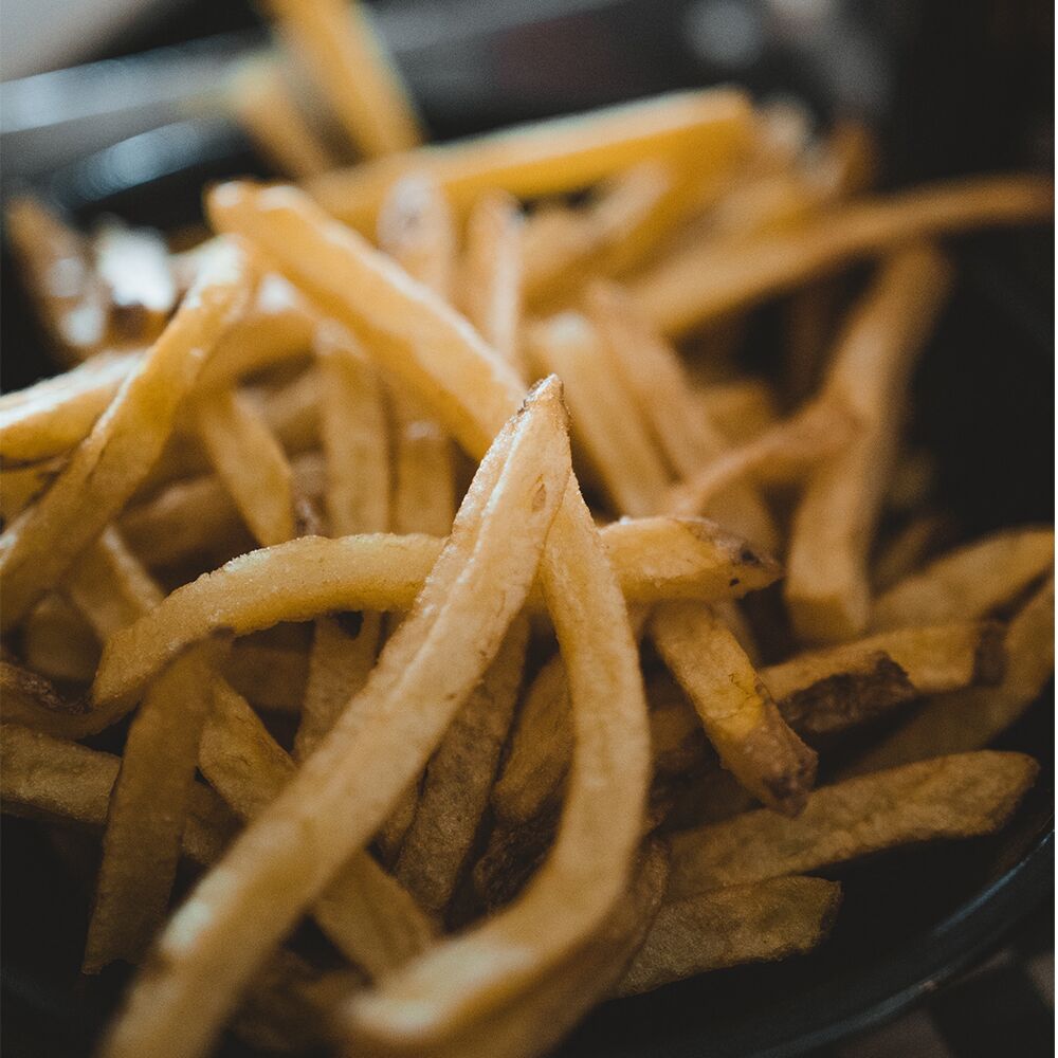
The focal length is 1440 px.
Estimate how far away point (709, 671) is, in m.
0.162
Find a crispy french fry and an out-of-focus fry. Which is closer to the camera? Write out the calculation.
Crispy french fry: pixel (397, 587), depth ≈ 16.0 cm
Out-of-focus fry: pixel (555, 151), depth ≈ 24.2 cm
Comparison: 16.0 < 24.2
Closer to the camera: crispy french fry
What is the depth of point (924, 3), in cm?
26.3
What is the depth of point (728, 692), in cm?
15.9
